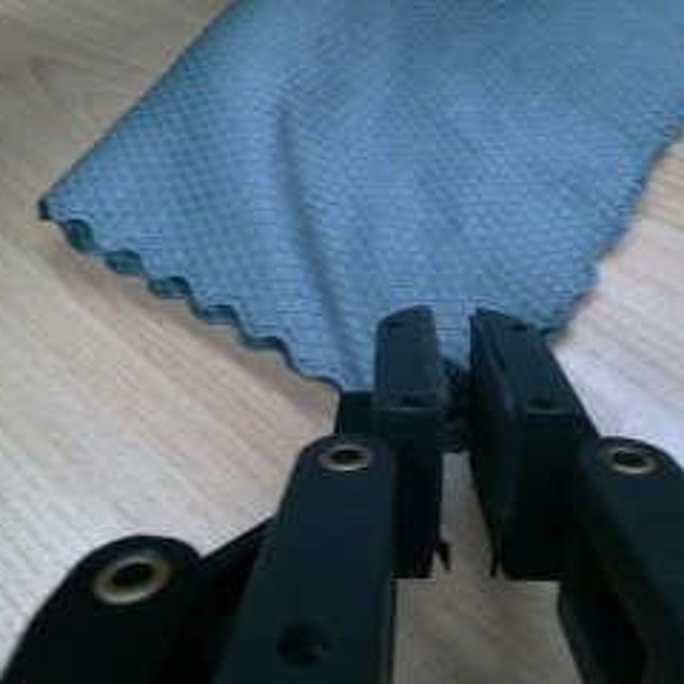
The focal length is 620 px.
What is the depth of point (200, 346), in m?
0.131
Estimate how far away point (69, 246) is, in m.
0.150
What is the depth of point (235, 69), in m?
0.140
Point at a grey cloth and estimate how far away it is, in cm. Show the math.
Location: (383, 155)
Edge pixels: (47, 195), (636, 195)
Span in the image = 636 - 47 = 589 px
Actual span ≈ 12.6 cm
Distance from the camera = focal length · actual span / span in the image = 620 · 12.6 / 589 = 13.3 cm
